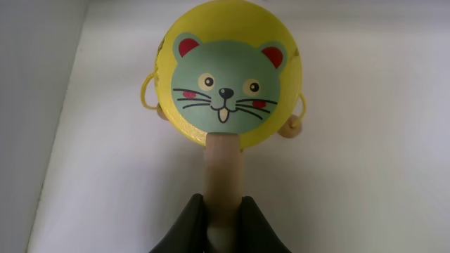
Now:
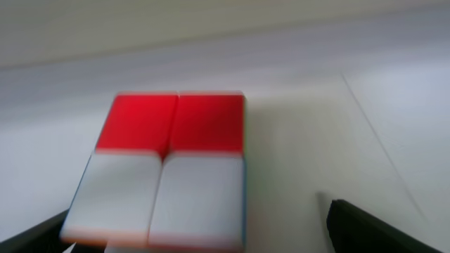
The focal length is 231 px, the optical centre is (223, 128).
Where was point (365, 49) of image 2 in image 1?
out of view
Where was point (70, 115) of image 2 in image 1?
[378, 20]
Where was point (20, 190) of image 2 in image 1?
[353, 98]
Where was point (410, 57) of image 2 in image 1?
out of view
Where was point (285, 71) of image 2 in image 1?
out of view
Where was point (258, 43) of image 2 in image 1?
out of view
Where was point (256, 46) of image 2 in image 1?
out of view
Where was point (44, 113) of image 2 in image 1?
[346, 12]
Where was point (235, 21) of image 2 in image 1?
out of view
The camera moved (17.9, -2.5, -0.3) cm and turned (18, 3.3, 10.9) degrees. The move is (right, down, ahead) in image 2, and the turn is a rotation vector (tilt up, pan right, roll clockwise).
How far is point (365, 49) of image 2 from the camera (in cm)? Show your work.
Match in image 1: out of view, so can't triangulate
Depth by eye ≈ 18.2 cm
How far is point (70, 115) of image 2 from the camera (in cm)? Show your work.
Match in image 1: (378, 20)
Lens distortion: small
Without the rotation = (378, 20) rotated by (-18, -3.3, -10.9) degrees = (332, 79)
Disparity in x = 332 - 70 = 262 px
Pixels from centre = 332 - 223 = 109 px
Depth = (focal length × move right - pixels from centre × move ahead) / disparity = (231 × 17.9 - 109 × (-0.3)) / 262 = (4134.9 - (-32.7)) / 262 = 4167.6 / 262 = 15.9 cm
